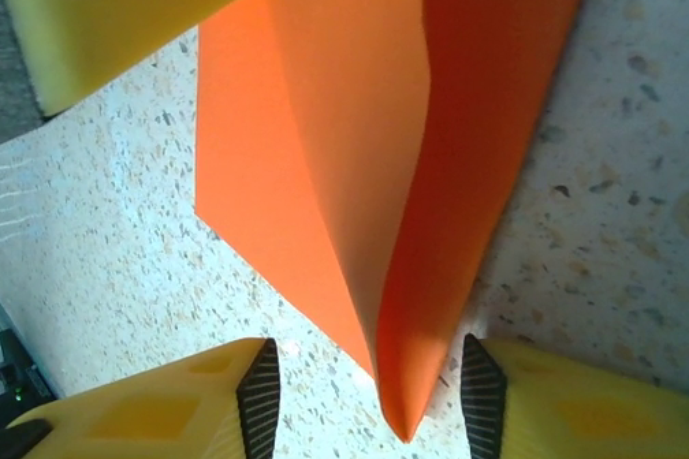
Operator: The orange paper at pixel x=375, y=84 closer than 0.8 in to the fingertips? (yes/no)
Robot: No
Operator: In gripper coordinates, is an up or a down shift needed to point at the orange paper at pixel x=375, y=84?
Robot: Up
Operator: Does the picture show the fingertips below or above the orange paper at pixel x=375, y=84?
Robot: Below
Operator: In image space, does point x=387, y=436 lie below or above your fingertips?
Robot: Below
